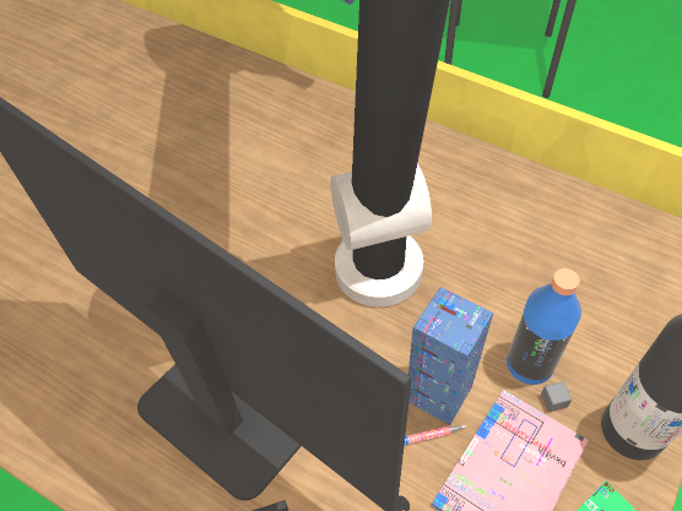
Q1. Is the point at (490,494) in excess of 200 cm from the lens?
A1. no

Q2. How far does the cube at (556,396) lie from the point of view of this shot? No need to be exact. Tell me briefly.
A2. 87 cm or so.

Q3. Not the pixel distance, the real one: how far is the cube at (556,396) from the monitor at (212,329)? No need to be exact. Tell me briefly.
A3. Best guess: 48 cm.

Q4. How far apart are the point at (429,379) and the point at (453,99) in real space, point to point? No need to be exact. Tell me briefly.
A4. About 57 cm apart.

Q5. In this photo, does the monitor at (212,329) lie less than 100 cm from the point the shot was taken from?
A5. yes

Q6. How far does the camera sit from the point at (416,184)? No need to be exact. Tell me briefly.
A6. 86 cm or so.

Q7. quick q: the point at (545,314) farther from cam than the point at (15,44)?
A7. no

